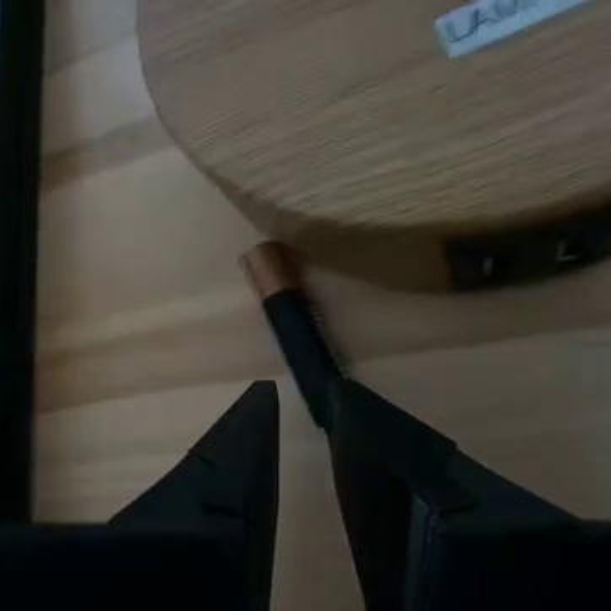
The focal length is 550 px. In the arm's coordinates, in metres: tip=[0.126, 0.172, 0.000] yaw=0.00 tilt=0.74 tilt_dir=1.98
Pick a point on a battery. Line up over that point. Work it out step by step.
Battery: pixel (291, 323)
Spot straight below the gripper: (310, 412)
Offset right in the image ~ -0.003 m
Offset up in the image ~ 0.020 m
Image right, in the arm's axes = (cos(yaw), sin(yaw)) = (cos(0.00), sin(0.00)) = (1.000, 0.000)
Image up, in the arm's axes = (-sin(yaw), cos(yaw)) = (0.000, 1.000)
Move = offset right * image right + offset up * image up = -0.003 * (1.000, 0.000) + 0.020 * (0.000, 1.000) = (-0.003, 0.020) m
Target = tip + move = (0.126, 0.172) + (-0.003, 0.020) = (0.123, 0.192) m
Length of the move = sqrt((-0.003)**2 + 0.020**2) = 0.02022 m
Already lined up (within 0.02 m)? 0.02022 >= 0.02, so no
